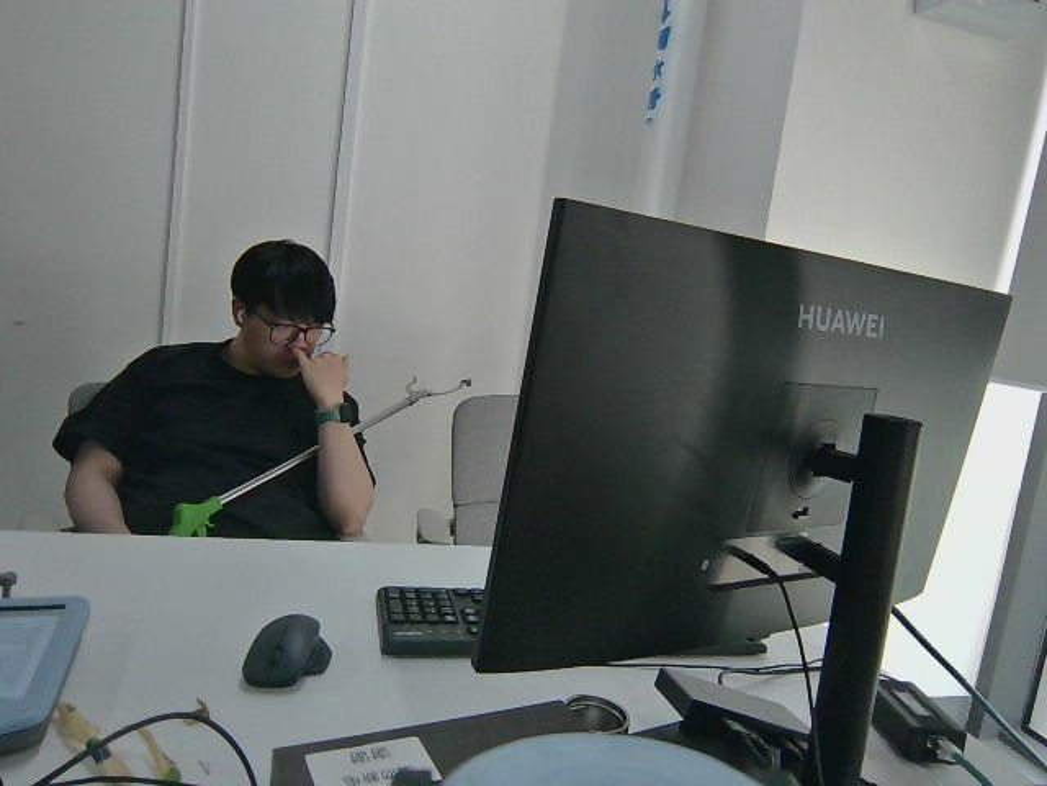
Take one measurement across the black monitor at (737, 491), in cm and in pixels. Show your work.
Real size ≈ 31.1 cm
Opposite edges: (710, 644), (782, 246)
Apparent size = √((782 - 710)² + (644 - 246)²) = 404 px
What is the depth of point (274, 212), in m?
2.11
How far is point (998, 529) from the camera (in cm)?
212.4
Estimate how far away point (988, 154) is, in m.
1.89
